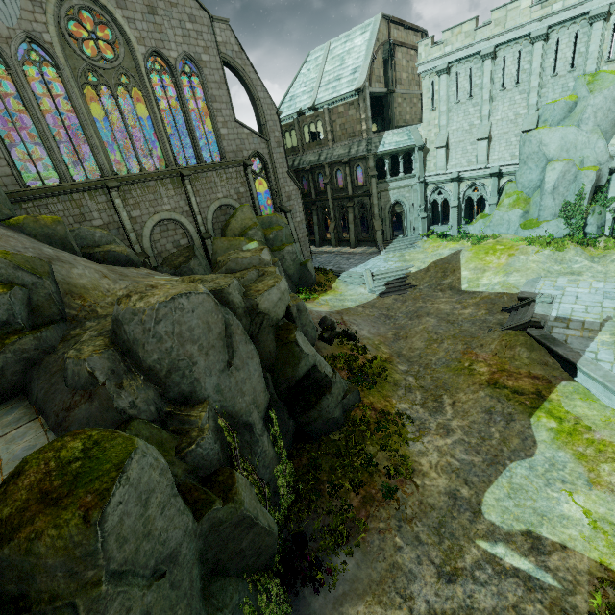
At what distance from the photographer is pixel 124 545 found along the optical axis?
461 cm

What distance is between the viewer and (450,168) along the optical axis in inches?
1123

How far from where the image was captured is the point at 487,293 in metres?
20.6

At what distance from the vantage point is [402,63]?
32.5m

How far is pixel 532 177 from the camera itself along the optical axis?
78.5 feet

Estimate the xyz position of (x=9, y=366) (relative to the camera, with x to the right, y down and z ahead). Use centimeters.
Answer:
(-816, 162, 841)

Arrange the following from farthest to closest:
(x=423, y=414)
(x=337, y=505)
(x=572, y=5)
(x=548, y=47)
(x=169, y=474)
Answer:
1. (x=548, y=47)
2. (x=572, y=5)
3. (x=423, y=414)
4. (x=337, y=505)
5. (x=169, y=474)

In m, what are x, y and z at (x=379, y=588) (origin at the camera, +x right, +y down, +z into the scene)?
(1.94, 7.63, 8.35)

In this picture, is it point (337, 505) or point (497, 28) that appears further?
point (497, 28)

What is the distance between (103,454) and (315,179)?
113 ft

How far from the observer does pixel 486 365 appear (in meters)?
14.8

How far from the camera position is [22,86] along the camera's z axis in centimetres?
1554

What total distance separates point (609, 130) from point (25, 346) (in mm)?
33892

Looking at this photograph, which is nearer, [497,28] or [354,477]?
[354,477]

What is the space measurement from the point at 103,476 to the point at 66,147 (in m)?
57.6

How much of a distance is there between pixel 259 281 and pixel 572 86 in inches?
1063

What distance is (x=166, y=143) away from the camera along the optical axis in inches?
824

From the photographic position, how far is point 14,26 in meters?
15.1

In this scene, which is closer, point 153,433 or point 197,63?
point 153,433

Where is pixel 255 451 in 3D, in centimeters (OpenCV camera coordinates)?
(-160, 438, 937)

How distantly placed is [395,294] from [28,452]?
72.6ft

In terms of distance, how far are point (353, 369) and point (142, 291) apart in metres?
10.6

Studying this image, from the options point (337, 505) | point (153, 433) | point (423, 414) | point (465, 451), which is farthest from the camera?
point (423, 414)
